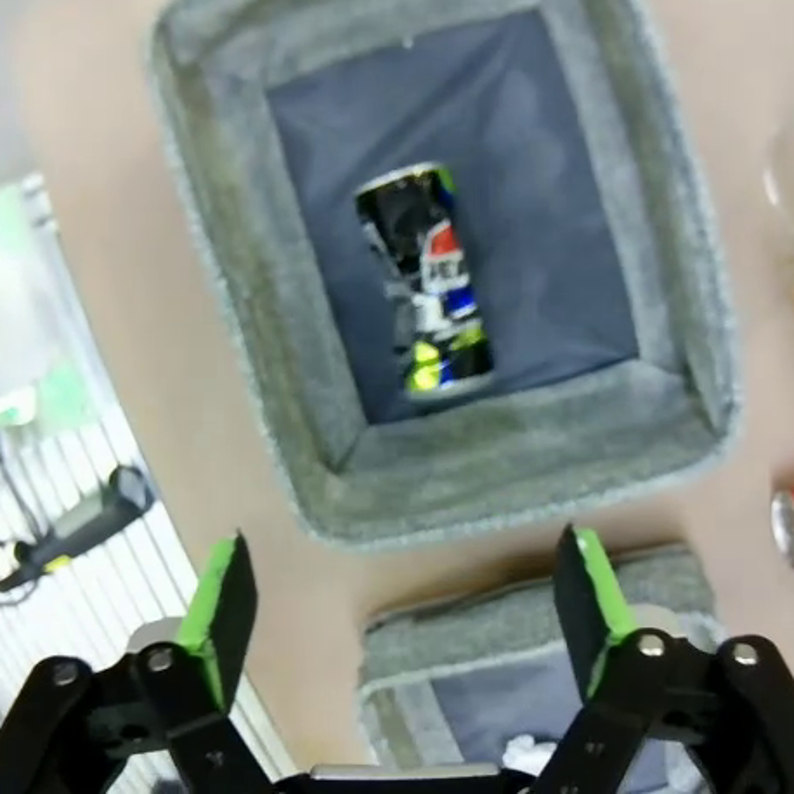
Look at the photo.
Query: How wide should I open the fingers to get around the crushed dark can @ x=408, y=205?
(A) 4.2 cm (B) 7.6 cm
Result: (A)
Query: How much distance separates the camera from the crushed dark can @ x=408, y=205?
(A) 28.9 cm (B) 16.5 cm
Result: (A)
Query: how big is the crushed dark can @ x=408, y=205 lengthwise
(A) 117.4 cm (B) 53.8 cm (C) 24.7 cm (D) 11.3 cm
Result: (D)
